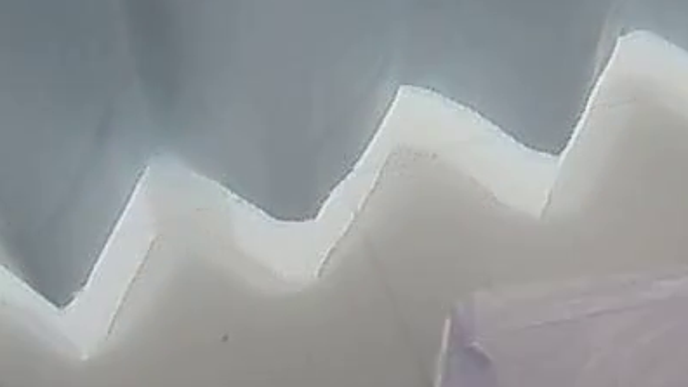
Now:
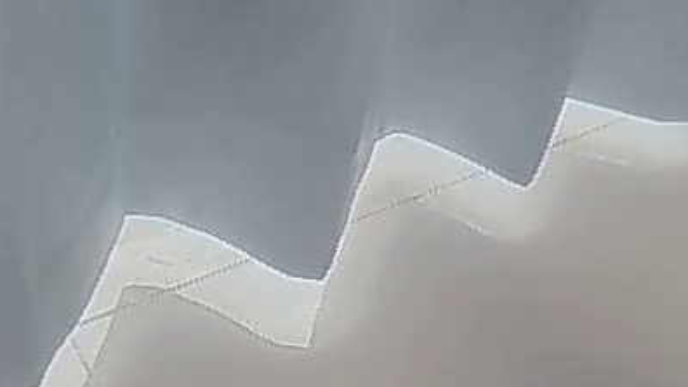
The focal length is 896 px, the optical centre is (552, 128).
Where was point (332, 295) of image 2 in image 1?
[567, 172]
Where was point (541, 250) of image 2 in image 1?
out of view
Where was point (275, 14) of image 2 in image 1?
out of view
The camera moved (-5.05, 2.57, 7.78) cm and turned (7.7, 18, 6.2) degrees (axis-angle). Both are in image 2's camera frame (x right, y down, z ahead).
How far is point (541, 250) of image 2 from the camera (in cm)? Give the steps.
Match in image 1: out of view, so can't triangulate
Estimated depth ≈ 72.3 cm
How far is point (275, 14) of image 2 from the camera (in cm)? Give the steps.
Match in image 1: out of view, so can't triangulate
Estimated depth ≈ 46.7 cm
